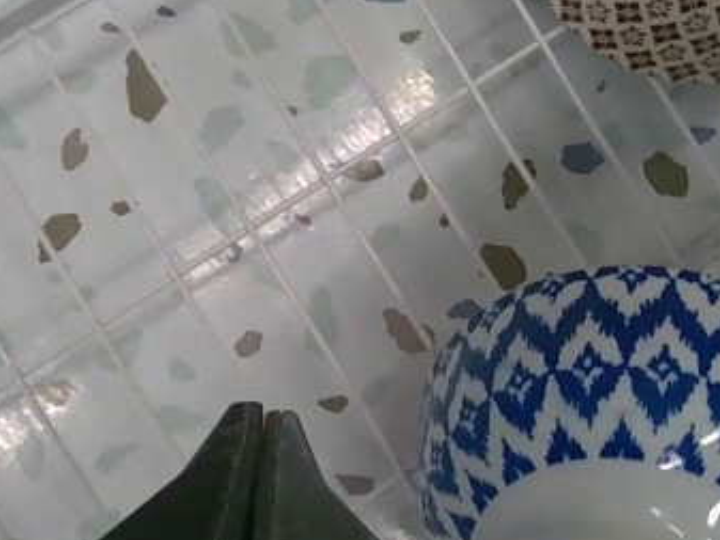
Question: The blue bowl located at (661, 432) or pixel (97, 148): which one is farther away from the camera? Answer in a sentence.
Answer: Of the blue bowl located at (661, 432) and pixel (97, 148), the more distant from the viewpoint is pixel (97, 148).

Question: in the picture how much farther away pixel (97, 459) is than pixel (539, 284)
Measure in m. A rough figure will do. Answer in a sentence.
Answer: Relative to the camera, pixel (97, 459) is deeper than pixel (539, 284) by 0.07 m.

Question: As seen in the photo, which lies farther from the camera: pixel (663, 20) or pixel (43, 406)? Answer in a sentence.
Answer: Between pixel (663, 20) and pixel (43, 406), the greater distance from the camera belongs to pixel (43, 406).

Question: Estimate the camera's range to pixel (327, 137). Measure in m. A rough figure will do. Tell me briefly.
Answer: In camera coordinates, pixel (327, 137) has a depth of 0.29 m.

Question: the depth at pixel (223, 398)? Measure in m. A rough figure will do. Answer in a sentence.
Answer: Seen from the camera, pixel (223, 398) lies at a depth of 0.28 m.

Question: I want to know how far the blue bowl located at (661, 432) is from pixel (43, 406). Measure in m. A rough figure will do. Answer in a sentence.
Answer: A straight line from the blue bowl located at (661, 432) to pixel (43, 406) would be 0.19 m long.

